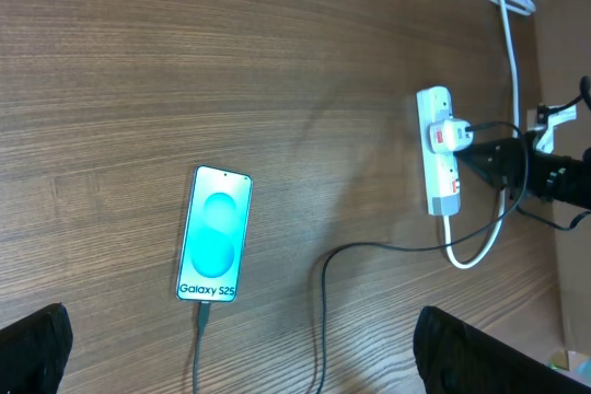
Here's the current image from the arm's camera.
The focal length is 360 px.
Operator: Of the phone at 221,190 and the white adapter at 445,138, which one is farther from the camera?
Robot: The white adapter sits farther back.
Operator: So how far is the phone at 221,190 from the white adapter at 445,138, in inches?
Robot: About 14 inches apart.
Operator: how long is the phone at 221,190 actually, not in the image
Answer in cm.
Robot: Probably 14 centimeters.
